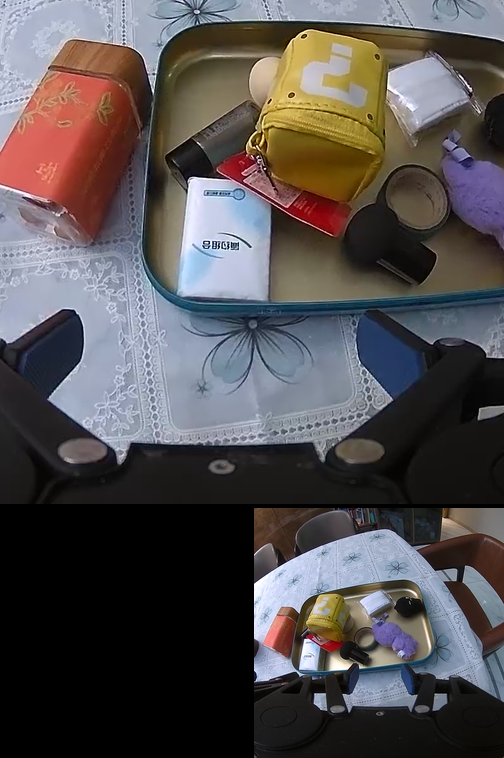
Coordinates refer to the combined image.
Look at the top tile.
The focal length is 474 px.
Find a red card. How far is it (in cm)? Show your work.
Pixel: (301, 200)
Edge pixels: (223, 162), (346, 225)
Apparent size = √((346 - 223)² + (225 - 162)²) = 138 px
Real size ≈ 8.3 cm
Depth = focal length · real size / apparent size = 474 · 8.3 / 138 = 28.5 cm
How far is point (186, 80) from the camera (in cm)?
35.5
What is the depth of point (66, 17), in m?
0.404
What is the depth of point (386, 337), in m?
0.119
